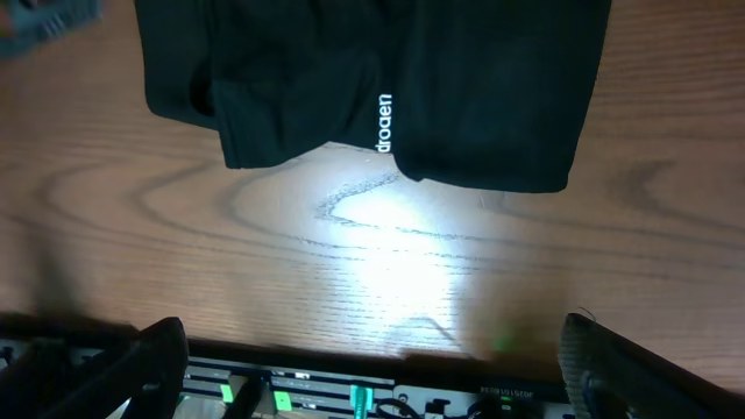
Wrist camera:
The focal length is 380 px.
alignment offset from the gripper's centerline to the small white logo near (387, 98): right by 1.1 centimetres, up by 3.2 centimetres
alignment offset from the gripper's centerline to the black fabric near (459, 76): right by 5.6 centimetres, up by 4.8 centimetres
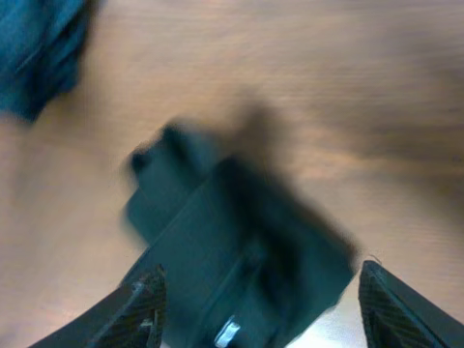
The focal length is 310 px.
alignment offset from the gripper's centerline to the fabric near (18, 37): left by 28.8 centimetres, up by 6.4 centimetres
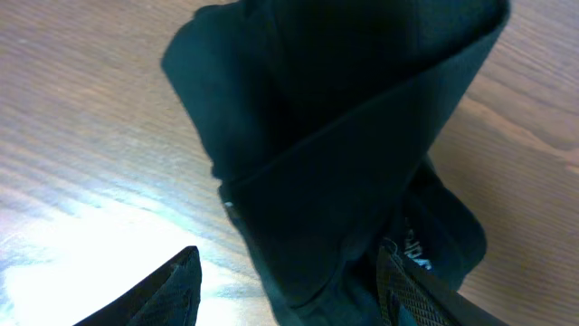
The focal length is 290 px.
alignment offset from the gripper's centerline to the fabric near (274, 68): left by 0.8 centimetres, up by 5.0 centimetres
